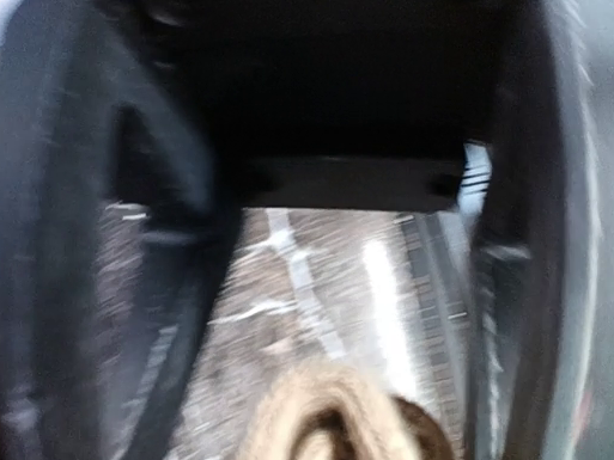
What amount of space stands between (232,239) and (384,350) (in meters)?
0.297

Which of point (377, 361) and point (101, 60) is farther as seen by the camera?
point (377, 361)

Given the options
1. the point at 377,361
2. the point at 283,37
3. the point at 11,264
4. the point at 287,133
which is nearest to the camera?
the point at 11,264

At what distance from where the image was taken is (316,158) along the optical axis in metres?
0.077

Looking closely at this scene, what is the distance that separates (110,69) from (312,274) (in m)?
0.340

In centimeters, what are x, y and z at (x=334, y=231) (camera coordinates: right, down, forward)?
(2.7, 0.1, 39.9)

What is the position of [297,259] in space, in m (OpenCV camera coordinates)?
(-0.009, 0.028, 0.383)

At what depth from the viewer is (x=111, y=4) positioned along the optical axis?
4.3 cm

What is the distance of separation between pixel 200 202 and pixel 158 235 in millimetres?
11

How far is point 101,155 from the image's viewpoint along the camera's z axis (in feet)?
0.144

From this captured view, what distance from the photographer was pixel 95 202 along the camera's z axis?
44mm

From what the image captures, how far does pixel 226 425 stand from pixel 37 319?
0.317 metres

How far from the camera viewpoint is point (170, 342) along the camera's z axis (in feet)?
0.209

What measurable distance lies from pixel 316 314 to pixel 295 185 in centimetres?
28.6

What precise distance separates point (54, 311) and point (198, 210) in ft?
0.123

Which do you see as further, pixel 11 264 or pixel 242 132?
pixel 242 132

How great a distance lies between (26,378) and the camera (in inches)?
1.32

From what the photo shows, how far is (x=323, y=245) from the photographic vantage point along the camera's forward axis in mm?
392

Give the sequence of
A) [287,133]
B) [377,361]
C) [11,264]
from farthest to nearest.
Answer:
[377,361] > [287,133] > [11,264]

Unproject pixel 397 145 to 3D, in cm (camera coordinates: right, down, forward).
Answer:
(1.7, -1.6, 7.3)

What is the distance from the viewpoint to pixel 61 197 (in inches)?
1.52

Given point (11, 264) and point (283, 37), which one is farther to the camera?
point (283, 37)

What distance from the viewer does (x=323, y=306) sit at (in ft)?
1.193
